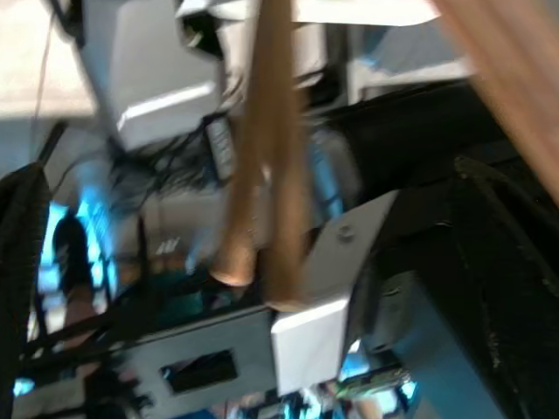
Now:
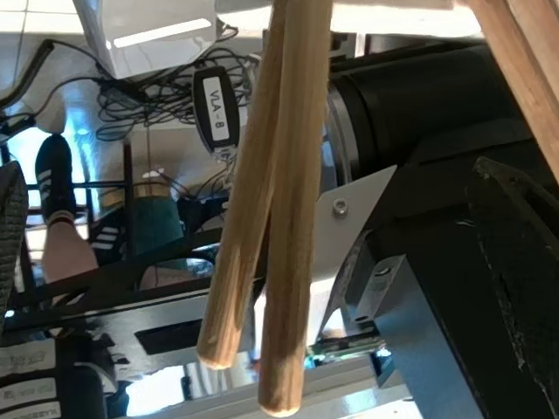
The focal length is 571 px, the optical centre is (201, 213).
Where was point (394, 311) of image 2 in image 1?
[410, 332]
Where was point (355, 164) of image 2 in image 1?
[358, 194]
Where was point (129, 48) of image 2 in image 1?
[138, 118]
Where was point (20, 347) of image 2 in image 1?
[49, 388]
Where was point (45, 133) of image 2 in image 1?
[61, 211]
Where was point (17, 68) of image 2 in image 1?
[31, 151]
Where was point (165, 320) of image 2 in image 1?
[189, 353]
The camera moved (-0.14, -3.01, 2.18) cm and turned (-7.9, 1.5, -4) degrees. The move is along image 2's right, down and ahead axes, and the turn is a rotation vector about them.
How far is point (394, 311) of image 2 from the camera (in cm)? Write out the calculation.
In image 1: (410, 332)
Lens distortion: small
With the camera's turn undone = (410, 332) rotated by (7.9, -1.5, 4) degrees = (383, 264)
Shift in y = 264 − 311 = -47 px
Pixels from centre = 264 − 213 = 51 px
Depth = (focal length × move down − pixels from centre × move ahead) ÷ shift = (571 × (-3.01) − 51 × 2.18) ÷ (-47) = (-1718.71 − 111.18) ÷ (-47) = -1829.89 ÷ (-47) = 38.9 cm
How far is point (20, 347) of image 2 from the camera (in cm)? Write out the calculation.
In image 1: (49, 388)
Lens distortion: small
With the camera's turn undone = (49, 388) rotated by (7.9, -1.5, 4) degrees = (29, 295)
Shift in y = 295 − 347 = -52 px
Pixels from centre = 295 − 213 = 82 px
Depth = (focal length × move down − pixels from centre × move ahead) ÷ shift = (571 × (-3.01) − 82 × 2.18) ÷ (-52) = (-1718.71 − 178.76) ÷ (-52) = -1897.47 ÷ (-52) = 36.5 cm
